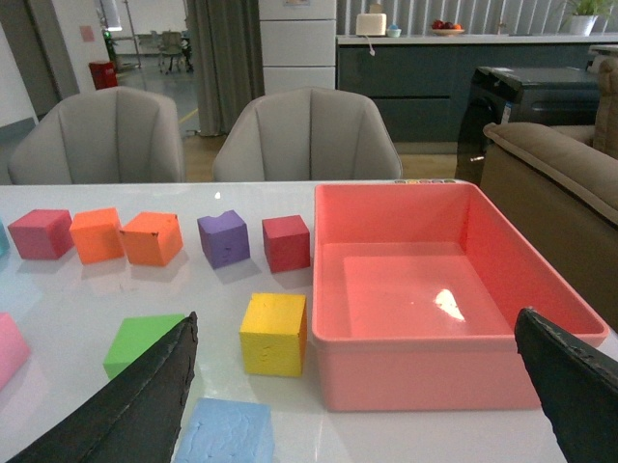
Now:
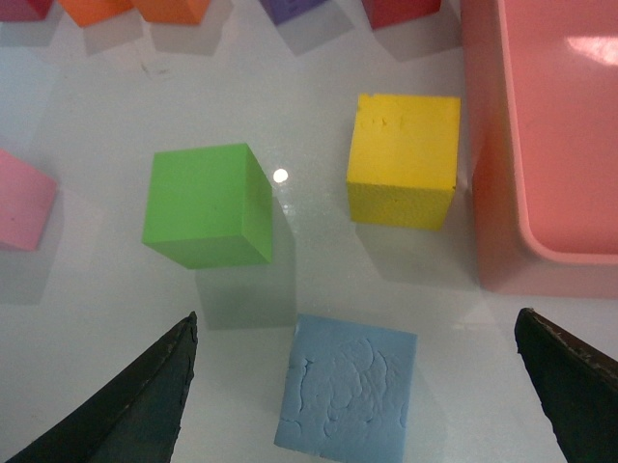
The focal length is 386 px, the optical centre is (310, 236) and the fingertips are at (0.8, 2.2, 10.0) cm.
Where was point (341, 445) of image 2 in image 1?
out of view
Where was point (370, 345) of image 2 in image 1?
[240, 412]
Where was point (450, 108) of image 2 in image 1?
[300, 299]
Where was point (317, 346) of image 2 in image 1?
[207, 415]
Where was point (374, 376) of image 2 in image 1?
[240, 429]
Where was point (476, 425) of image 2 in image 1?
out of view
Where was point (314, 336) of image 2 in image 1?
[206, 409]
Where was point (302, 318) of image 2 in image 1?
[200, 400]
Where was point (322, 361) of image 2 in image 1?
[209, 423]
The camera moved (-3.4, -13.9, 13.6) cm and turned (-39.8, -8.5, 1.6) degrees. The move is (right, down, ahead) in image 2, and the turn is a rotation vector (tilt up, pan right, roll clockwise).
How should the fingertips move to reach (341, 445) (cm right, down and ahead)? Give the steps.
In image 1: out of view, so can't triangulate
Depth by eye ≈ 17.1 cm
Right of the camera = (x − centre x) × depth / focal length = (341 − 310) × 17.1 / 386 = 1.4 cm
Down from the camera = (y − centre y) × depth / focal length = (445 − 236) × 17.1 / 386 = 9.3 cm
Offset = (right, down, depth) − fingertips = (1.4, 9.3, 17.1) − (0.8, 2.2, 10.0) = (0.6, 7.1, 7.1) cm
Is that point where the fingertips would close? no
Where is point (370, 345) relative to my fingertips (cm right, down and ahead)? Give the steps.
In image 1: (240, 412)
Lens distortion: small
With the camera's turn undone = (240, 412) rotated by (39.8, 8.5, -1.6) degrees = (303, 131)
Parallax in y = 131 − 345 = -214 px
Pixels from centre = 131 − 236 = -105 px
Depth = (focal length × move down − pixels from centre × move ahead) / parallax = (386 × (-13.9) − (-105) × 13.6) / (-214) = (-5365.4 − (-1428)) / (-214) = -3937.4 / (-214) = 18.4 cm
Right of the camera = (x − centre x) × depth / focal length = (370 − 310) × 18.4 / 386 = 2.9 cm
Down from the camera = (y − centre y) × depth / focal length = (345 − 236) × 18.4 / 386 = 5.2 cm
Offset = (right, down, depth) − fingertips = (2.9, 5.2, 18.4) − (0.8, 2.2, 10.0) = (2.1, 3.0, 8.4) cm
Is that point where the fingertips would close? no
